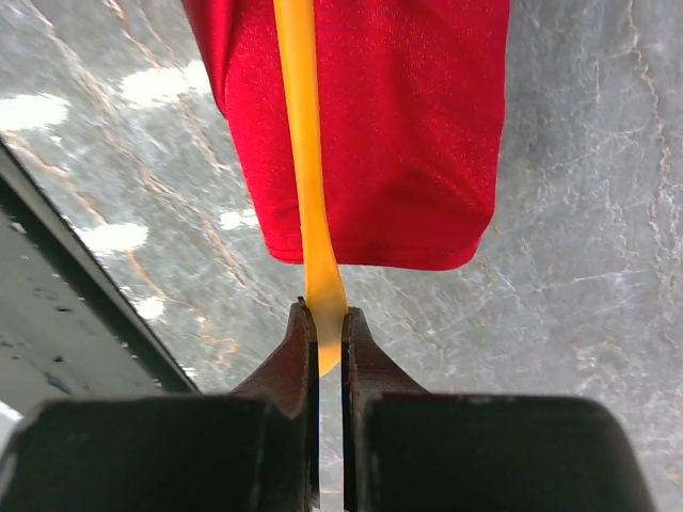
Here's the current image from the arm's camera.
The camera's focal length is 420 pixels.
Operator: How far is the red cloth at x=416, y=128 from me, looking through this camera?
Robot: I'd say 5.2 in.
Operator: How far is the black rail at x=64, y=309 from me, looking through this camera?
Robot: I'd say 8.7 in.
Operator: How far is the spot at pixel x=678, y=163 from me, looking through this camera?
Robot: I'd say 6.3 in.
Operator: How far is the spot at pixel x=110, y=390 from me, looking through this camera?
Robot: I'd say 10.9 in.
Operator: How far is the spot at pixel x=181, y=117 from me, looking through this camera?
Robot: I'd say 5.8 in.
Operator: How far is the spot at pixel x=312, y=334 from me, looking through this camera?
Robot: I'd say 4.5 in.
